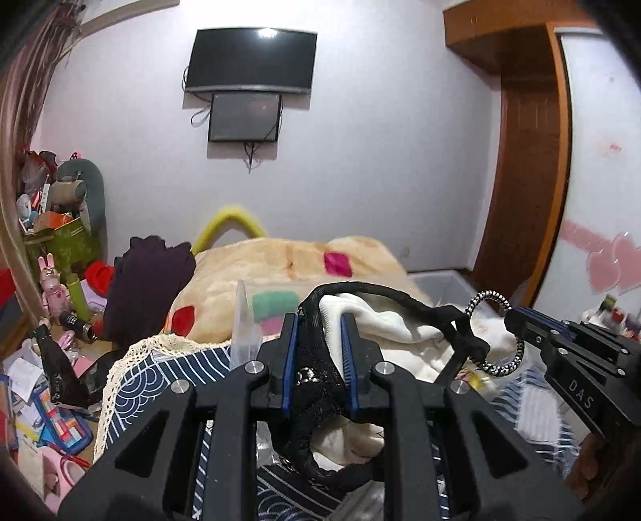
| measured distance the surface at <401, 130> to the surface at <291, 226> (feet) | 3 |
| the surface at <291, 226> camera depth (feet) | 5 |
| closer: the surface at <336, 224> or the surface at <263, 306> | surface at <263, 306> |
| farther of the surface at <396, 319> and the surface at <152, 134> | surface at <152, 134> |
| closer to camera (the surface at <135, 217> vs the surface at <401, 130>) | surface at <135, 217> |
